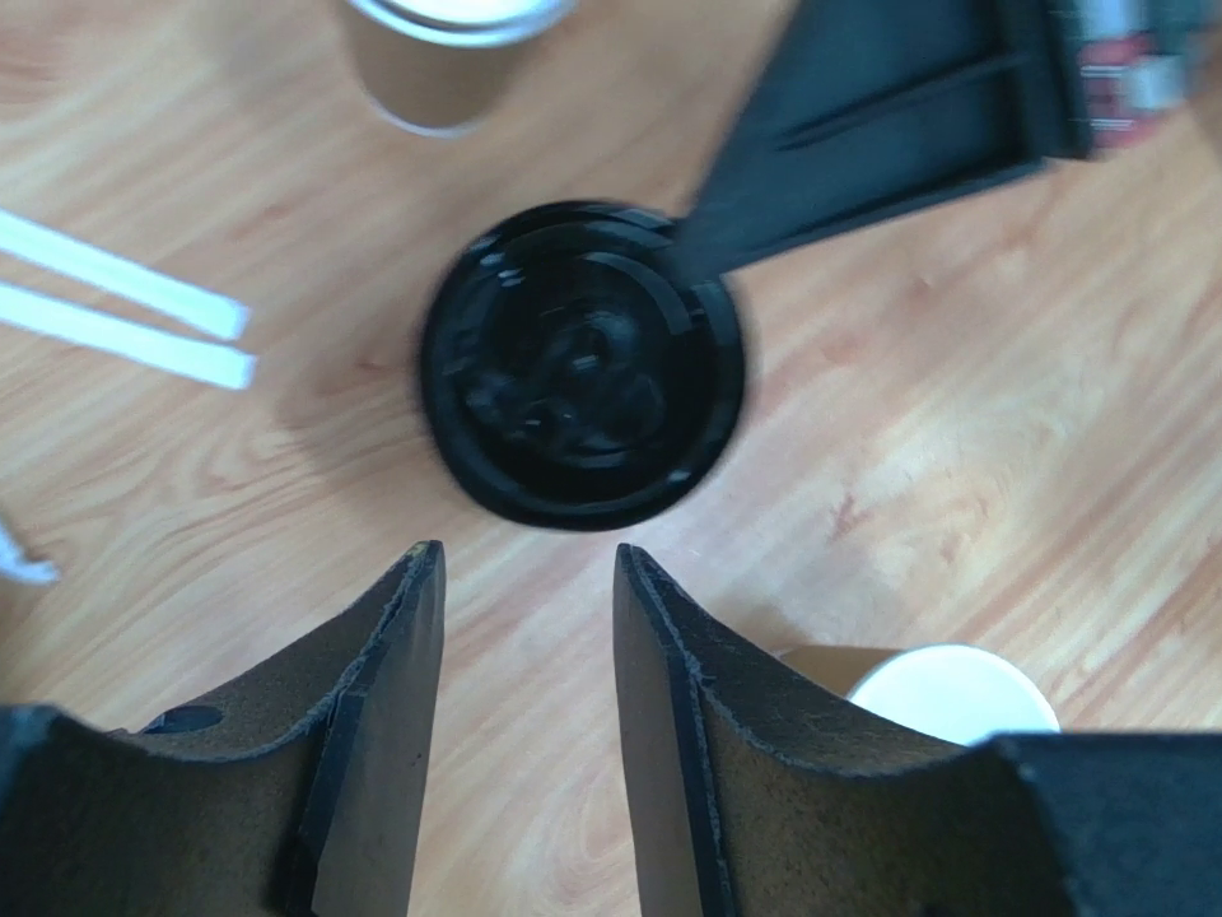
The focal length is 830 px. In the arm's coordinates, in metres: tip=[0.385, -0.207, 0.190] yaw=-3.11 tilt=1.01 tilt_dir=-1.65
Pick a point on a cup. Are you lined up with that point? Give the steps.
Cup: at (438, 49)
Where the gripper would land if lowered vertically: (449, 568)
Gap right in the picture ≈ -0.014 m
Gap up in the picture ≈ 0.156 m
Picture right, in the arm's axes = (cos(yaw), sin(yaw)) = (cos(-3.11), sin(-3.11)) = (-1.000, -0.032)
Picture up, in the arm's axes = (-sin(yaw), cos(yaw)) = (0.032, -1.000)
Move = gap right × picture right + gap up × picture up = -0.014 × (-1.000, -0.032) + 0.156 × (0.032, -1.000) = (0.019, -0.156) m
New position = tip + move = (0.385, -0.207) + (0.019, -0.156) = (0.404, -0.363) m
Length of the move = √(0.019² + (-0.156)²) = 0.157 m
Lined up (within 0.02 m)? 0.157 ≥ 0.02, so no
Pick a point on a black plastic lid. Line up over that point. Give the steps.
Black plastic lid: at (579, 354)
Where the gripper would land if lowered vertically: (449, 568)
Gap right in the picture ≈ 0.022 m
Gap up in the picture ≈ 0.054 m
Picture right, in the arm's axes = (cos(yaw), sin(yaw)) = (cos(-3.11), sin(-3.11)) = (-1.000, -0.032)
Picture up, in the arm's axes = (-sin(yaw), cos(yaw)) = (0.032, -1.000)
Move = gap right × picture right + gap up × picture up = 0.022 × (-1.000, -0.032) + 0.054 × (0.032, -1.000) = (-0.020, -0.055) m
New position = tip + move = (0.385, -0.207) + (-0.020, -0.055) = (0.365, -0.262) m
Length of the move = √((-0.020)² + (-0.055)²) = 0.059 m
Lined up already (within 0.02 m)? 0.059 ≥ 0.02, so no
